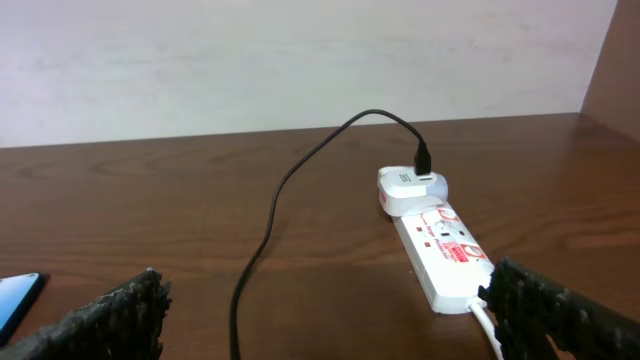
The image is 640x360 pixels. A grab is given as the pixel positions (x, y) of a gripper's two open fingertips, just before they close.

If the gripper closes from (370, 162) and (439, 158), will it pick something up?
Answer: No

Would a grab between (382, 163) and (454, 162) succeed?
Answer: No

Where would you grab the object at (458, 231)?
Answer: [[380, 213], [453, 206]]

